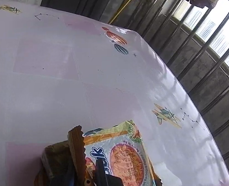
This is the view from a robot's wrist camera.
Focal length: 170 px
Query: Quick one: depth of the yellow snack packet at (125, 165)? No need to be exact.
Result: 14 centimeters.
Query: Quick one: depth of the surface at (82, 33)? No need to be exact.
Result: 39 centimeters.
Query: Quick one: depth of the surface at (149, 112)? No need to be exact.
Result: 28 centimeters.
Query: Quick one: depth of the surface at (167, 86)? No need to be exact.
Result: 40 centimeters.
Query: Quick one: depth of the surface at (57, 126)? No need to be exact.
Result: 17 centimeters.
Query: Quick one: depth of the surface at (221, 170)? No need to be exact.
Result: 29 centimeters.
